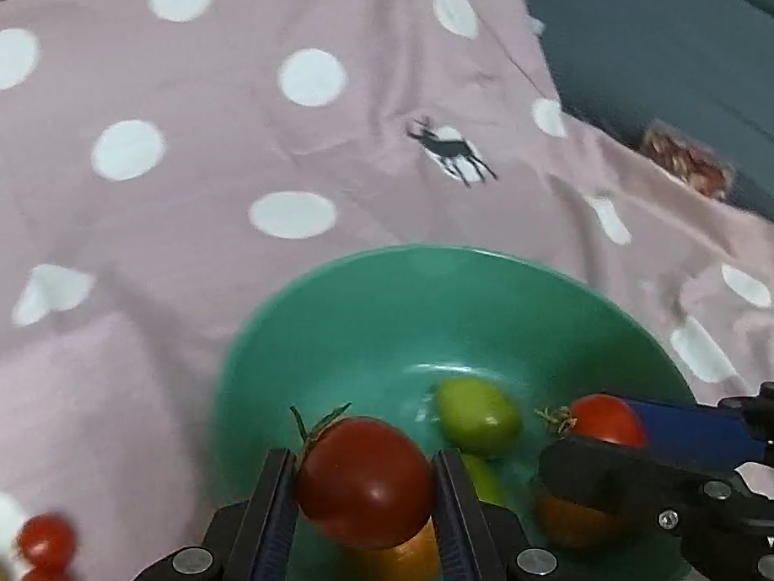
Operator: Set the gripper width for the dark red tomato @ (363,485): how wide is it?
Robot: The physical width of the dark red tomato @ (363,485) comes out to 3.1 cm.
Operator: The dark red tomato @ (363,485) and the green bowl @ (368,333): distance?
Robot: The direct distance between the dark red tomato @ (363,485) and the green bowl @ (368,333) works out to 17.1 cm.
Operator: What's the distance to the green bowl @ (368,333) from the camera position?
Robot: From the viewpoint of this photo, the green bowl @ (368,333) is 27.4 cm away.
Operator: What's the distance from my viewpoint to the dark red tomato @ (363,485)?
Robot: The dark red tomato @ (363,485) sits 10.6 cm from the camera.
